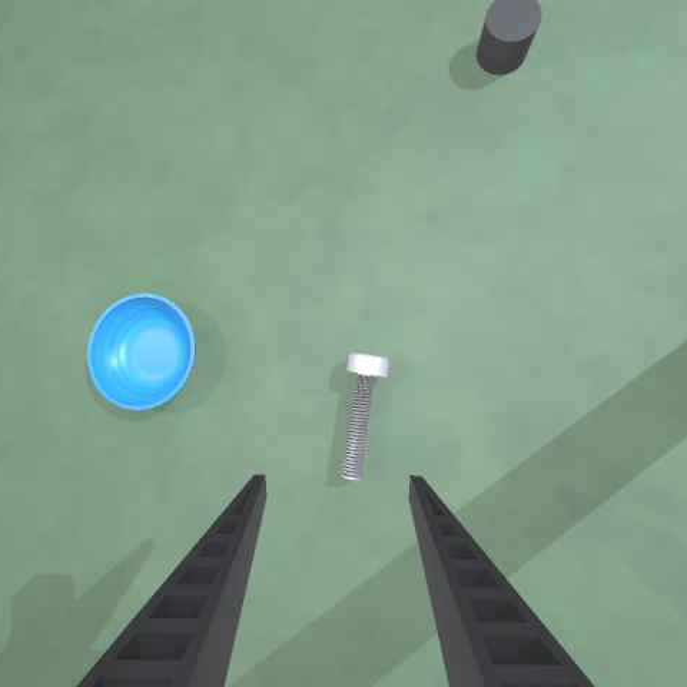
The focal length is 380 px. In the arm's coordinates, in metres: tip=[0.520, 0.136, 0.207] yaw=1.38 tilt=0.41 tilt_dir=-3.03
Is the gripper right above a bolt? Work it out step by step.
Bolt: at (361, 410)
Where the gripper would land: (365, 429)
Offset right in the picture ≈ -0.003 m
Offset up in the picture ≈ 0.014 m
Picture right, in the arm's axes = (cos(yaw), sin(yaw)) = (cos(1.38), sin(1.38)) = (0.190, 0.982)
Picture up, in the arm's axes = (-sin(yaw), cos(yaw)) = (-0.982, 0.190)
Move = offset right × picture right + offset up × picture up = -0.003 × (0.190, 0.982) + 0.014 × (-0.982, 0.190) = (-0.014, 0.000) m
New position = tip + move = (0.520, 0.136) + (-0.014, 0.000) = (0.506, 0.136) m
Length of the move = √((-0.014)² + 0.000²) = 0.014 m
Lined up (within 0.02 m)? 0.014 < 0.02, so yes
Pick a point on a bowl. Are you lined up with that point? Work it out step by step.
Bowl: at (140, 351)
Where the gripper would land: (365, 429)
Offset right in the picture ≈ -0.192 m
Offset up in the picture ≈ 0.060 m
Picture right, in the arm's axes = (cos(yaw), sin(yaw)) = (cos(1.38), sin(1.38)) = (0.190, 0.982)
Picture up, in the arm's axes = (-sin(yaw), cos(yaw)) = (-0.982, 0.190)
Move = offset right × picture right + offset up × picture up = -0.192 × (0.190, 0.982) + 0.060 × (-0.982, 0.190) = (-0.095, -0.177) m
New position = tip + move = (0.520, 0.136) + (-0.095, -0.177) = (0.425, -0.041) m
Length of the move = √((-0.095)² + (-0.177)²) = 0.201 m
Lined up (within 0.02 m)? 0.201 ≥ 0.02, so no
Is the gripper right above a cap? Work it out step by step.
Cap: at (507, 35)
Where the gripper would land: (365, 429)
Offset right in the picture ≈ 0.106 m
Offset up in the picture ≈ 0.286 m
Picture right, in the arm's axes = (cos(yaw), sin(yaw)) = (cos(1.38), sin(1.38)) = (0.190, 0.982)
Picture up, in the arm's axes = (-sin(yaw), cos(yaw)) = (-0.982, 0.190)
Move = offset right × picture right + offset up × picture up = 0.106 × (0.190, 0.982) + 0.286 × (-0.982, 0.190) = (-0.261, 0.158) m
New position = tip + move = (0.520, 0.136) + (-0.261, 0.158) = (0.259, 0.294) m
Length of the move = √((-0.261)² + 0.158²) = 0.305 m
Lined up (within 0.02 m)? 0.305 ≥ 0.02, so no
